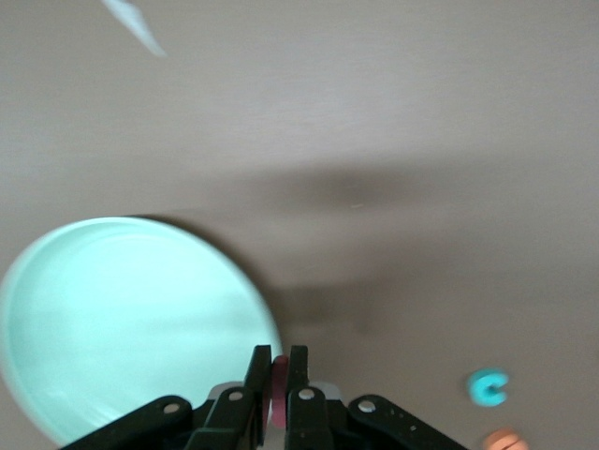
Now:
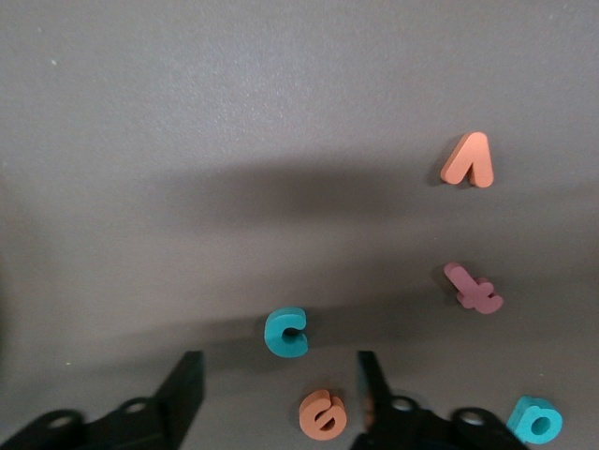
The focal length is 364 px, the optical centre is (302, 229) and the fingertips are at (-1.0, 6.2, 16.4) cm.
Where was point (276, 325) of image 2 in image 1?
[483, 382]
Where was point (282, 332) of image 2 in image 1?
[486, 387]
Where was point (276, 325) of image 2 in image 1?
[483, 382]
